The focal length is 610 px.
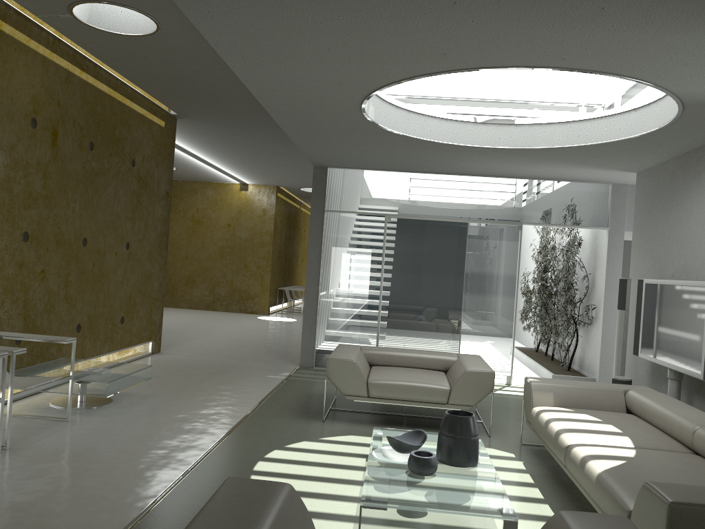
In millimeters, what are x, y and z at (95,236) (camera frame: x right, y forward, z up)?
(-2763, 6561, 300)

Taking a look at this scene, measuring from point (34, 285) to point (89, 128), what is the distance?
5.80 feet

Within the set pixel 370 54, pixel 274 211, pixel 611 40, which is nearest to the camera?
pixel 611 40

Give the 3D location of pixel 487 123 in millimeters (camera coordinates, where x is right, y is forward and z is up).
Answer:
(1370, 6183, 1426)

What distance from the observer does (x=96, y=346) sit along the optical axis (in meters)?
6.74

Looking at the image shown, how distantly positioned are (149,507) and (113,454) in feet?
3.19

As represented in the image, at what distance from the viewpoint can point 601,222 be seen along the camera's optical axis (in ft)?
25.9

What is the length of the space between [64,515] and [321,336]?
5142mm

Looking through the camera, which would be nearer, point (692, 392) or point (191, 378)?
point (692, 392)

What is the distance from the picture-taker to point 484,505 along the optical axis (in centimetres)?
318

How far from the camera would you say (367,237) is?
8.15m

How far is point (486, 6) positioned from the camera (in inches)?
117

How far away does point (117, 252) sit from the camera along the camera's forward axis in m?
7.10

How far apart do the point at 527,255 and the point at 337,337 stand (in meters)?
6.24

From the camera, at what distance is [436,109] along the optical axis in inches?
235

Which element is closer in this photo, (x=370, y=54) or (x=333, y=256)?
(x=370, y=54)

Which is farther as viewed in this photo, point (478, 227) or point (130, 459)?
point (478, 227)

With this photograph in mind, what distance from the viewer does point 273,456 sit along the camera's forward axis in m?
4.36

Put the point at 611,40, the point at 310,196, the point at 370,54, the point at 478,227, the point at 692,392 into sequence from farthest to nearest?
1. the point at 310,196
2. the point at 478,227
3. the point at 692,392
4. the point at 370,54
5. the point at 611,40

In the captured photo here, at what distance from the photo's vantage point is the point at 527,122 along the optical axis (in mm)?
6093

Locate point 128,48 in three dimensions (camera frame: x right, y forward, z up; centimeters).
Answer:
(-212, 578, 204)

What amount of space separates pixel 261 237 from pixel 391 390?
35.0ft

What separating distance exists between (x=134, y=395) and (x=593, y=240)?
20.5ft
